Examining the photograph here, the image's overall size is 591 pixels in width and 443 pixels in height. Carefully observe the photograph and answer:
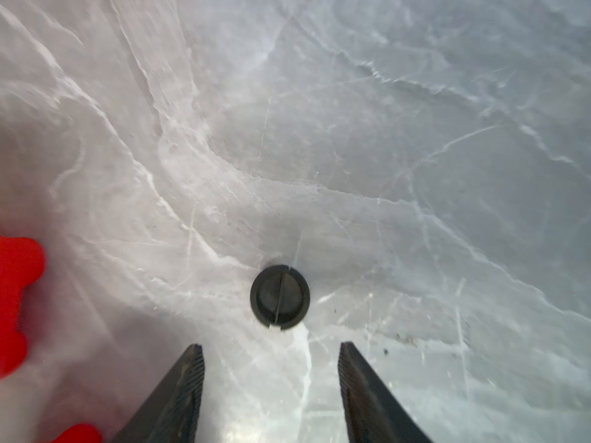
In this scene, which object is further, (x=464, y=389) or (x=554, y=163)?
(x=554, y=163)

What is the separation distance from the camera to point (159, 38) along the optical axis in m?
0.161

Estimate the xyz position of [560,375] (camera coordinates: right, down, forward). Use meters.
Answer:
(0.161, 0.089, 0.172)

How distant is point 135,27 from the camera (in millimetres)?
159

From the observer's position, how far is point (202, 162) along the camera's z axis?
0.516 ft

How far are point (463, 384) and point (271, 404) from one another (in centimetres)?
11.8

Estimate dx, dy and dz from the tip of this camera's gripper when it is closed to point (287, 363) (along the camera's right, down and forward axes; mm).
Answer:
(3, 32, 58)

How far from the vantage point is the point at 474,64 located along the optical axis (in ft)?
0.606

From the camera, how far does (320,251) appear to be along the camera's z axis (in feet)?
0.530

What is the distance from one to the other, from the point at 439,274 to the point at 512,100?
125mm

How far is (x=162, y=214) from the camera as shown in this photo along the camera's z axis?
5.97 inches

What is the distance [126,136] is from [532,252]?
274 mm

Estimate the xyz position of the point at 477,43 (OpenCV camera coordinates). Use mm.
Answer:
(127, -117, 186)

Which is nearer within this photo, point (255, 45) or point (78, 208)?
point (78, 208)

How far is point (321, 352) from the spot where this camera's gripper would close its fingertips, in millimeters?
70

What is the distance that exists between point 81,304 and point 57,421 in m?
0.064

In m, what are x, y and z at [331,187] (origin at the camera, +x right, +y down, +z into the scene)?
(0.022, -0.021, 0.166)

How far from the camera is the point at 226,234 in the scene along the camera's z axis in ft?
0.510

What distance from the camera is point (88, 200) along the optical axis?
147 mm

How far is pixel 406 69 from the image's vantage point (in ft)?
0.586

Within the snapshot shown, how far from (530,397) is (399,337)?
8.5 centimetres

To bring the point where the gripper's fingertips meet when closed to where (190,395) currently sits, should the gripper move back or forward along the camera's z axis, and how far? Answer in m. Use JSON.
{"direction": "back", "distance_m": 0.017}

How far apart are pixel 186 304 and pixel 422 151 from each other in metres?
0.179

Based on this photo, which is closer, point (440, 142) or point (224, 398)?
point (224, 398)

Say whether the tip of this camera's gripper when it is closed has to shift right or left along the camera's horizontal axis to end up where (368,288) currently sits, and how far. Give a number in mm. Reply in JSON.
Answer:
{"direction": "right", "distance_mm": 54}
